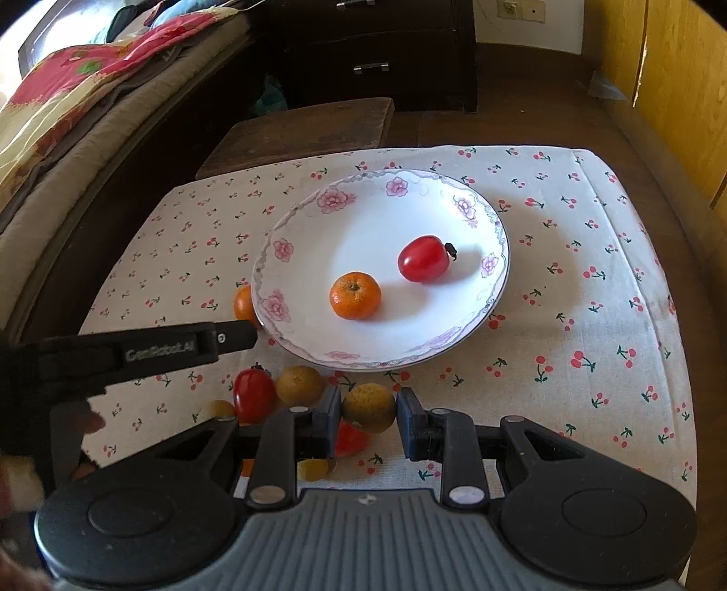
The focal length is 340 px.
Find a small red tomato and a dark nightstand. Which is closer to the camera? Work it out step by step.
Small red tomato: pixel (425, 257), depth ≈ 22.4 cm
Dark nightstand: pixel (410, 52), depth ≈ 66.9 cm
Compare the depths: 22.4 < 66.9
Closer: small red tomato
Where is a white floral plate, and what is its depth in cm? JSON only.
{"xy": [357, 224], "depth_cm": 28.5}
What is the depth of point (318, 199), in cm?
28.2
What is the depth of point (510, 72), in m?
0.915
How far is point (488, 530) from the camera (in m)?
0.046
